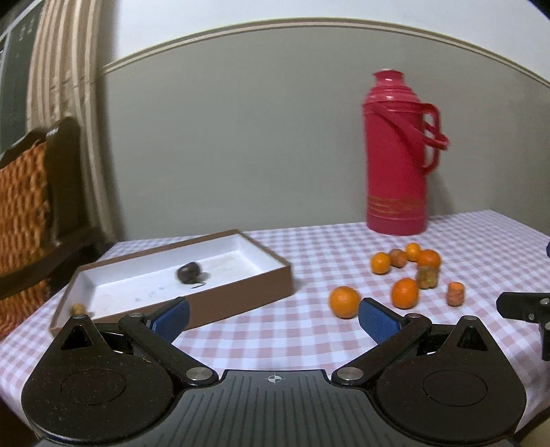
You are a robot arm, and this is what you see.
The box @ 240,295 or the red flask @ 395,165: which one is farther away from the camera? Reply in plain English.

That's the red flask.

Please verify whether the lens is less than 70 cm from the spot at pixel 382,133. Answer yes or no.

yes

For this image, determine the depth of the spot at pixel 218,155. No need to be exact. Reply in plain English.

Estimated at 62 cm.

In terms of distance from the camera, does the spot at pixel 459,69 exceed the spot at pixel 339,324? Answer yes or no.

yes

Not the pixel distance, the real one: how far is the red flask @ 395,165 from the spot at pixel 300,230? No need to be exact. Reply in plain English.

I get 26 cm.

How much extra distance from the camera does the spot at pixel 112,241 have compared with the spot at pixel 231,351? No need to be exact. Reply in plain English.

Looks like 41 cm.

